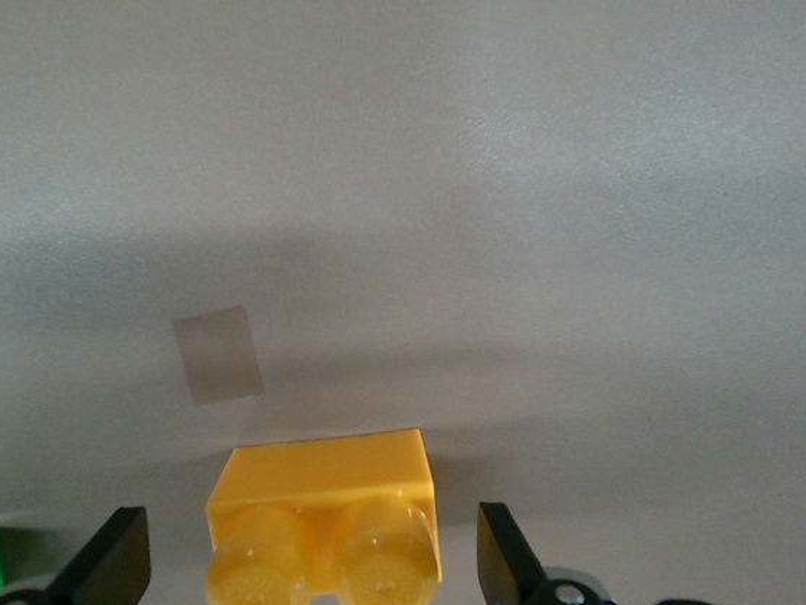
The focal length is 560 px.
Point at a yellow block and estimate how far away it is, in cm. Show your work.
Position in the image: (332, 515)
Endpoints: (214, 544), (435, 523)
Apparent span = sqrt((435 - 214)^2 + (544 - 523)^2) = 222 px
Real span: about 6.0 cm
Distance = focal length * real span / apparent span = 560 * 6.0 / 222 = 15.1 cm
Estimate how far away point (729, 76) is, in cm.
16.9
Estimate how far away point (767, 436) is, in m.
0.186
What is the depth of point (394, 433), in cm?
18.5
